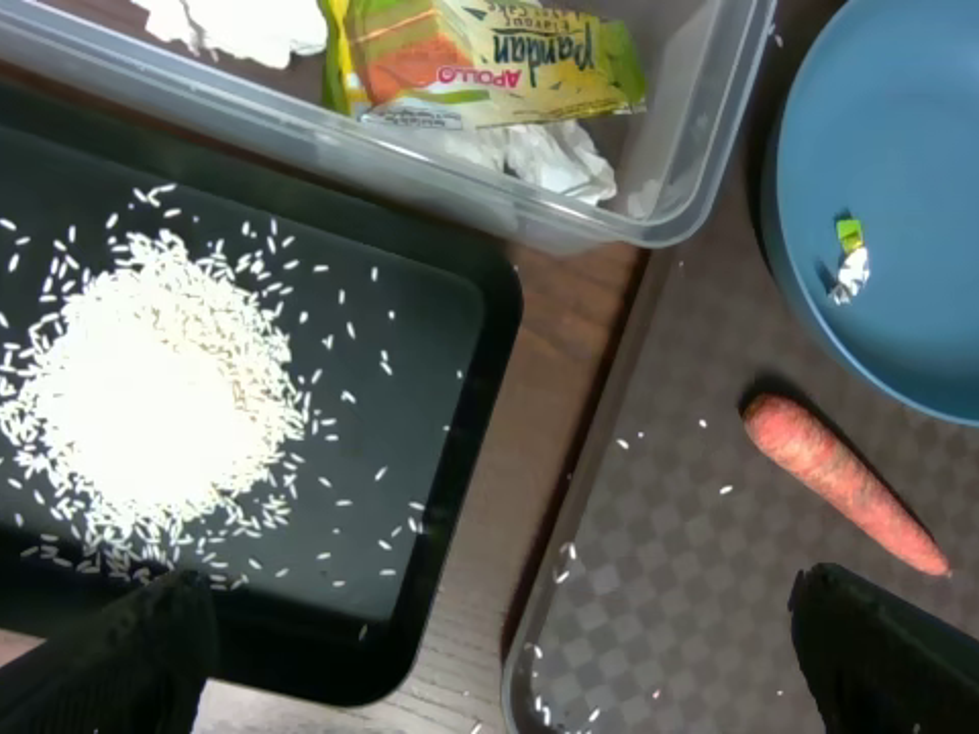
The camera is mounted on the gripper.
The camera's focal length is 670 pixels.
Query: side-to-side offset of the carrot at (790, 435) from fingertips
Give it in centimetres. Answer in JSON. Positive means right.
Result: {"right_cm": 12.8}
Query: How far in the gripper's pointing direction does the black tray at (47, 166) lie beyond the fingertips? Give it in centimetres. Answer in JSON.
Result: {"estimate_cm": 20.7}
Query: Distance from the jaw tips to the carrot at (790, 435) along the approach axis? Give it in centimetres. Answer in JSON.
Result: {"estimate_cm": 17.7}
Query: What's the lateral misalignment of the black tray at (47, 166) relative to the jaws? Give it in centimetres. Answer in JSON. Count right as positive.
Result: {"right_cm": -18.5}
